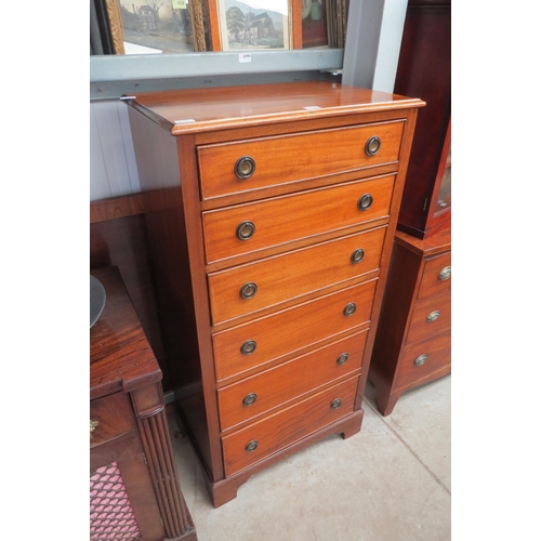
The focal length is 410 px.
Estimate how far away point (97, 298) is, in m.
0.959
